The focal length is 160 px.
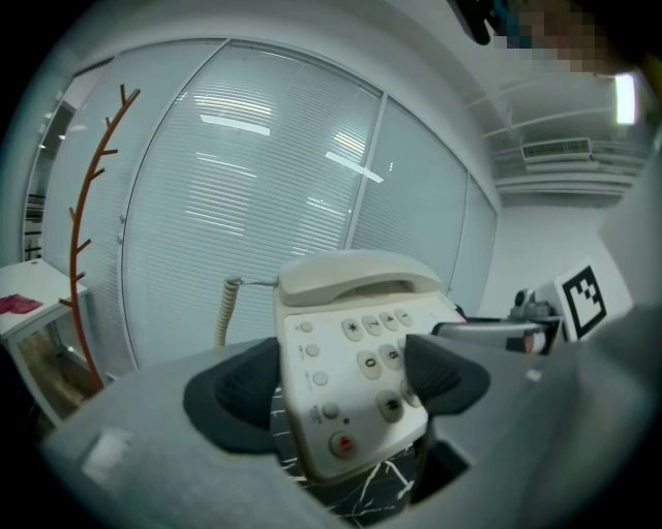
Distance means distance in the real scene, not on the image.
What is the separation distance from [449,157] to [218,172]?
1.98m

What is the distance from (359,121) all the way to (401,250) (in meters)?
0.94

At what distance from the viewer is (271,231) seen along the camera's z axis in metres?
0.74

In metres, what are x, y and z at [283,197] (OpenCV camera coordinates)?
(-0.254, -0.333, 0.733)

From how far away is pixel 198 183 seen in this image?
56.5 cm

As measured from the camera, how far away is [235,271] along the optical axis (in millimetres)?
698

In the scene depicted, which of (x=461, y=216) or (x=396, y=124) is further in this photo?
(x=461, y=216)

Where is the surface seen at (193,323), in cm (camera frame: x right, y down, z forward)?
(-75.3, 32.4, 63.9)

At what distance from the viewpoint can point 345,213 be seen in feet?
2.84

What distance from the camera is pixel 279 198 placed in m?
0.73

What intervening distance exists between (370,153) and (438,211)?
80.8cm

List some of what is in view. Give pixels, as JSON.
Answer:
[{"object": "coiled cord", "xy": [224, 310]}, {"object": "handset", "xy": [357, 278]}]

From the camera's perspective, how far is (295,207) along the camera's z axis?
0.76 metres

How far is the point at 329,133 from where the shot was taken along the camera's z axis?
0.76m

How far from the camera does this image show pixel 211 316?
67.5 centimetres

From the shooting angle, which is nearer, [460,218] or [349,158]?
[349,158]

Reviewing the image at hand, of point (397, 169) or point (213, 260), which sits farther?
point (397, 169)

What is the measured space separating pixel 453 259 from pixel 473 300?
1.10 m
